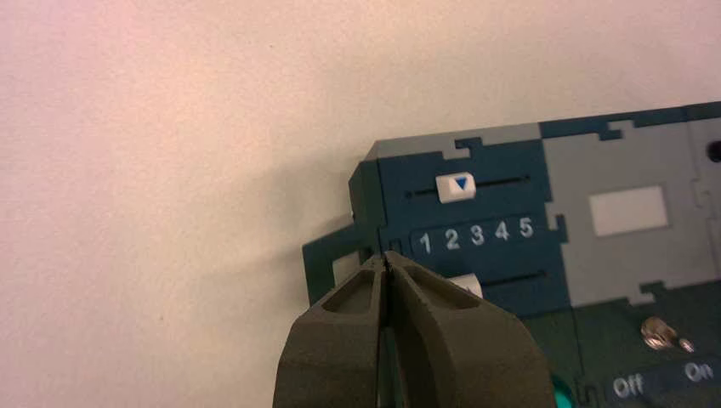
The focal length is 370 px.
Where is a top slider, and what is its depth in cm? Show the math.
Pixel: (455, 187)
Endpoints: (437, 190), (475, 184)
Apparent span = √((475 - 437)² + (190 - 184)²) = 38 px
Real span ≈ 2.0 cm
Distance = focal length × real span / apparent span = 370 × 2.0 / 38 = 19.5 cm
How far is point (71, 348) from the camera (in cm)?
25.8
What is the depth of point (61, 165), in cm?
26.6
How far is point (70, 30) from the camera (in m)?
0.274
